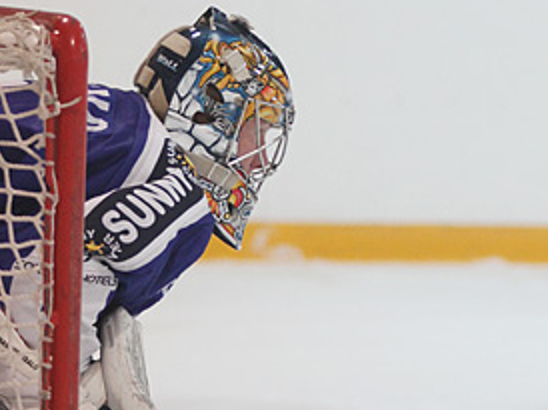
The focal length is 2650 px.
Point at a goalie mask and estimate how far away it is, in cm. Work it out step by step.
Location: (223, 111)
Endpoints: (201, 17), (239, 249)
Apparent span = sqrt((239 - 201)^2 + (249 - 17)^2) = 235 px
True span ≈ 33.0 cm
Distance from the camera = focal length * true span / apparent span = 2650 * 33.0 / 235 = 372.1 cm
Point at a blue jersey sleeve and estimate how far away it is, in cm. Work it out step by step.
Location: (141, 201)
Endpoints: (119, 91), (159, 299)
Apparent span = sqrt((159 - 119)^2 + (299 - 91)^2) = 212 px
True span ≈ 27.8 cm
Distance from the camera = focal length * true span / apparent span = 2650 * 27.8 / 212 = 347.5 cm
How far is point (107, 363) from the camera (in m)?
3.537
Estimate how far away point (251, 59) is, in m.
3.732
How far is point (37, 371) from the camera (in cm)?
327.4
